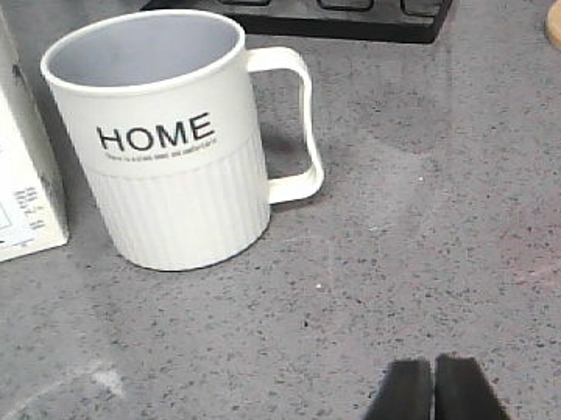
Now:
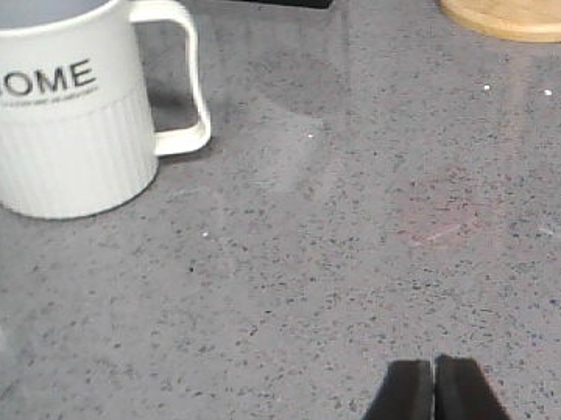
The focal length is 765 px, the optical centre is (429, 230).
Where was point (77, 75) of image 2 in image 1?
[196, 128]
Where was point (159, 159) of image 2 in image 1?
[272, 207]
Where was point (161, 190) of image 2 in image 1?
[274, 239]
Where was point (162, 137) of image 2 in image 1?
[275, 184]
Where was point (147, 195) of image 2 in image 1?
[260, 244]
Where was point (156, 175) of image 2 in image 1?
[269, 222]
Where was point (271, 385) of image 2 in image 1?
out of view
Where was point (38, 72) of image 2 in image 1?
[159, 127]
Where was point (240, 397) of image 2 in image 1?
out of view
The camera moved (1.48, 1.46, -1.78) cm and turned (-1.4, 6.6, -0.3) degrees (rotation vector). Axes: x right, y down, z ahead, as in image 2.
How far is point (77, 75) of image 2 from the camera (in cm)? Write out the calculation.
In image 1: (196, 128)
Lens distortion: small
Without the rotation = (196, 128) rotated by (1.4, -6.6, 0.3) degrees = (95, 103)
Shift in y = 103 − 75 = 28 px
Pixels from centre = 103 − 230 = -127 px
Depth = (focal length × move down − pixels from centre × move ahead) ÷ shift = (765 × 1.46 − (-127) × (-1.78)) ÷ 28 = (1116.9 − 226.06) ÷ 28 = 890.84 ÷ 28 = 31.8 cm
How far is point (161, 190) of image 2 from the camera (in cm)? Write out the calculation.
In image 1: (274, 239)
Lens distortion: small
Without the rotation = (274, 239) rotated by (1.4, -6.6, 0.3) degrees = (180, 219)
Shift in y = 219 − 190 = 29 px
Pixels from centre = 219 − 230 = -11 px
Depth = (focal length × move down − pixels from centre × move ahead) ÷ shift = (765 × 1.46 − (-11) × (-1.78)) ÷ 29 = (1116.9 − 19.58) ÷ 29 = 1097.32 ÷ 29 = 37.8 cm
